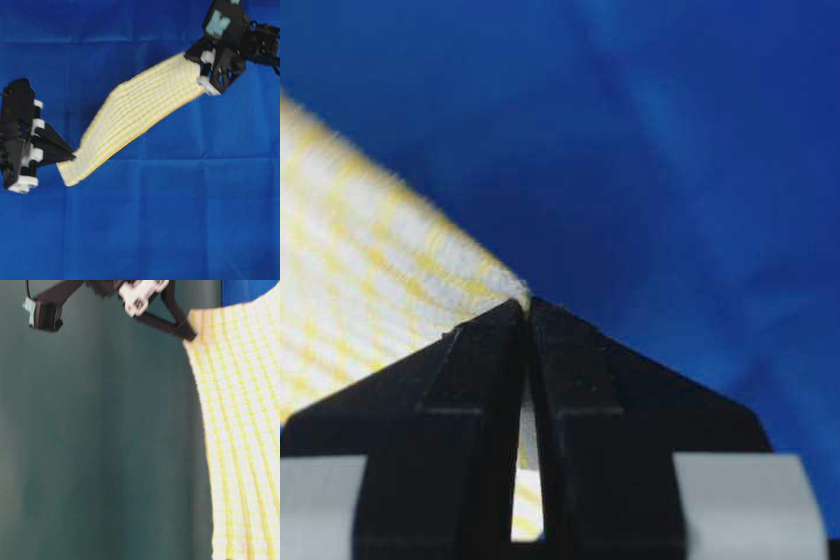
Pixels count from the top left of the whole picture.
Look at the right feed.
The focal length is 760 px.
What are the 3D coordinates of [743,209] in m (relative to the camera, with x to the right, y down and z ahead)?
(0.069, -0.027, 0.289)

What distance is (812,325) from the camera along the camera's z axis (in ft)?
0.92

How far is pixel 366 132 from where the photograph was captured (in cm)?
29.9

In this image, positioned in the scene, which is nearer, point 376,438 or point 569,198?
point 376,438

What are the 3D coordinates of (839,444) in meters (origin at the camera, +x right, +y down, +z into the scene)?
(0.098, 0.058, 0.269)

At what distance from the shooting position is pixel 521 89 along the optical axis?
0.30 metres

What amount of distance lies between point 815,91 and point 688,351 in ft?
0.38

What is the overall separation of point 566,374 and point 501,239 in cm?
19.1

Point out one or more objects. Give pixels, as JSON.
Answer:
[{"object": "towel", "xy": [305, 293]}]

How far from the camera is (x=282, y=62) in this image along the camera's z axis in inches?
12.01

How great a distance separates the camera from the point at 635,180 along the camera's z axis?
0.957ft

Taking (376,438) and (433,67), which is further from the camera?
(433,67)

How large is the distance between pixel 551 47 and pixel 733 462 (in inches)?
9.96

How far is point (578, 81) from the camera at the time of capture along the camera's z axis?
301 millimetres

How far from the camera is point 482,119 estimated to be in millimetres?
299

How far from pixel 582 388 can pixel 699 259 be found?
0.20 metres

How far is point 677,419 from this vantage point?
0.277ft
